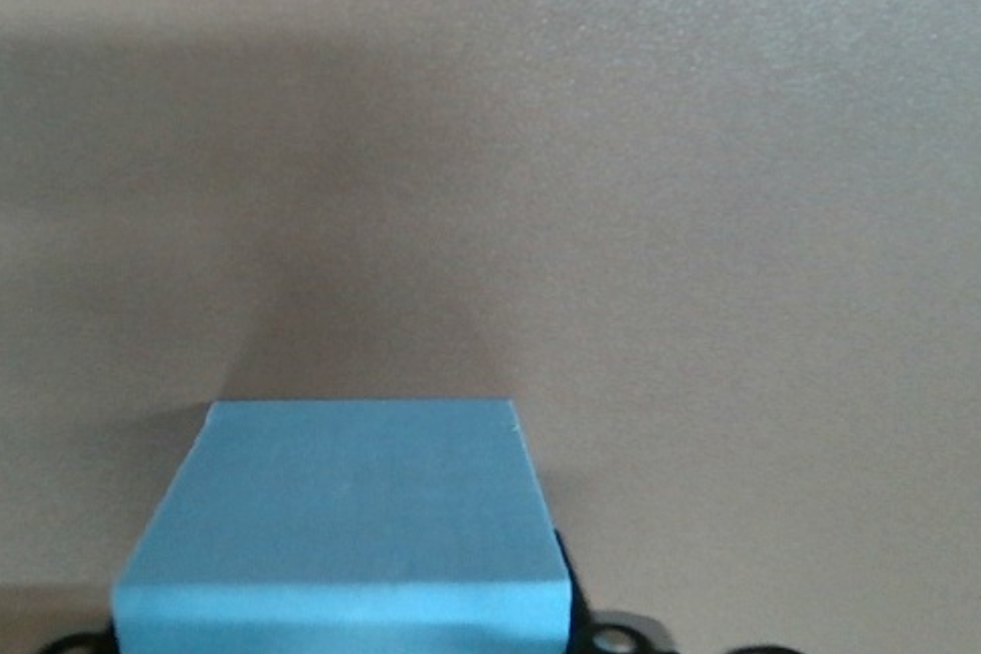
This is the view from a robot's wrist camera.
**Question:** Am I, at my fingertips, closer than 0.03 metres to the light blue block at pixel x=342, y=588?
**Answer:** Nope.

